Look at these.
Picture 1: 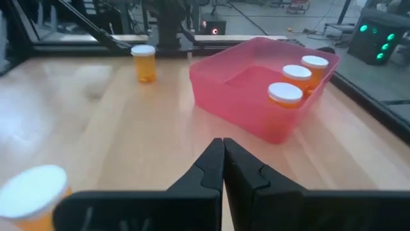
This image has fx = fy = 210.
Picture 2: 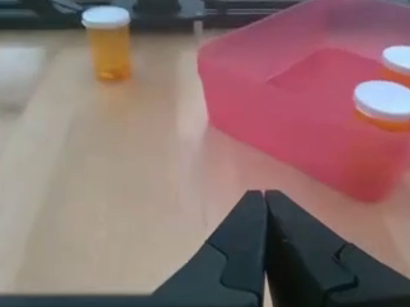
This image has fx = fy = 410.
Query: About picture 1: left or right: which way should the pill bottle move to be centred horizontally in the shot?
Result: right
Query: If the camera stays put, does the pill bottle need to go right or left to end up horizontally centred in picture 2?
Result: right
